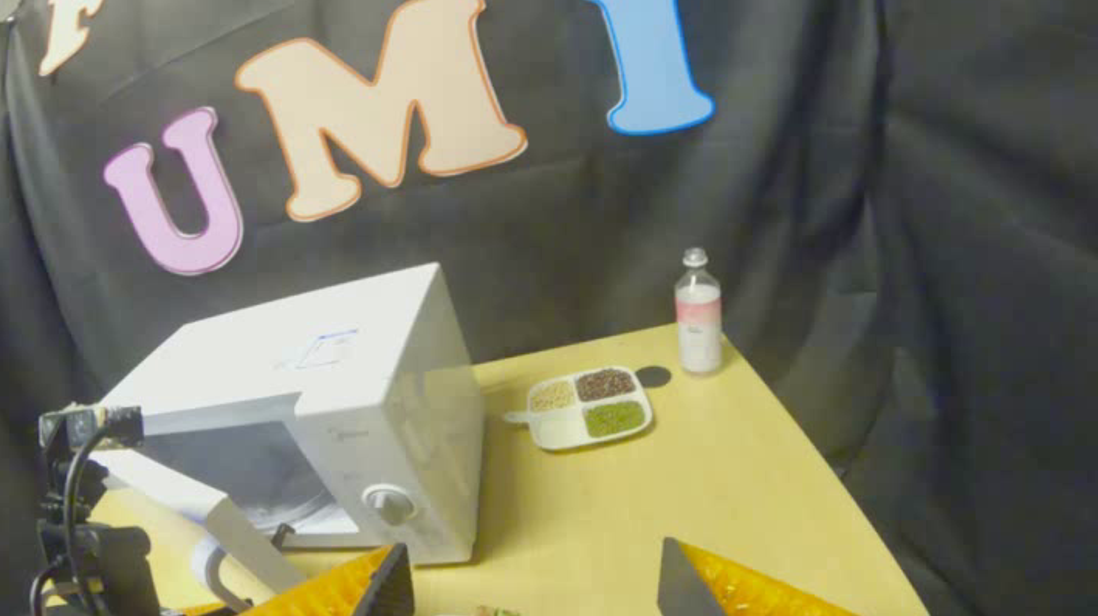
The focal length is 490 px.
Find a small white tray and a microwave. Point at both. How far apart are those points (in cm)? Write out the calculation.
Small white tray: at (561, 424), depth ≈ 58.8 cm
Microwave: at (305, 393), depth ≈ 34.6 cm
Offset in the image plane ≈ 21.7 cm
Depth offset = 58.8 − 34.6 = 24.2 cm
Total distance = √(offset in the image plane² + depth offset²) = √(21.7² + 24.2²) = 32.5 cm
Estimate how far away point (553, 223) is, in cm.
65.7
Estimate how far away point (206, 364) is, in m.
0.45
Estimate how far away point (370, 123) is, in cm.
56.7
